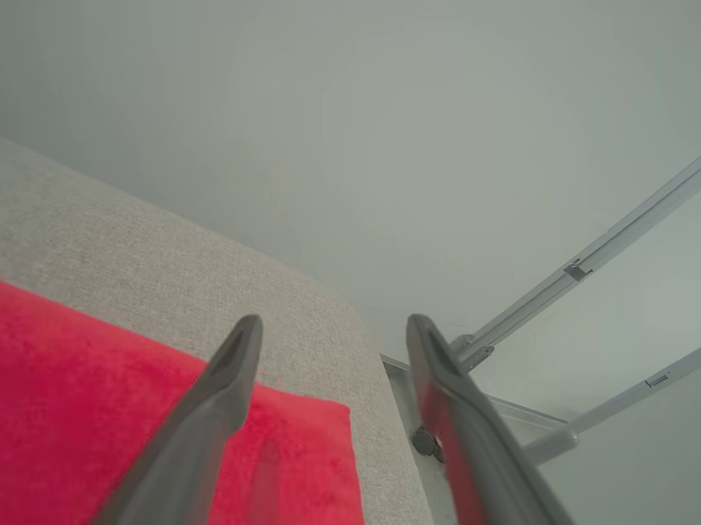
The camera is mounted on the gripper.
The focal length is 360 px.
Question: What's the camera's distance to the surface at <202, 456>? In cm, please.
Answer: Around 6.0 cm

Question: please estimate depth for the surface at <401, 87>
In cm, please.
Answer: Around 51.7 cm

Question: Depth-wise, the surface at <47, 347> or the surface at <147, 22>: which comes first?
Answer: The surface at <47, 347>

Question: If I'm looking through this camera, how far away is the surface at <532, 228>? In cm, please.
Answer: Around 69.7 cm

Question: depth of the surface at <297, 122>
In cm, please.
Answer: Around 52.2 cm

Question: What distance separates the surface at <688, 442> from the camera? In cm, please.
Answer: Around 59.2 cm

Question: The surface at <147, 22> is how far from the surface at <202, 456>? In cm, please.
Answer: Around 53.1 cm

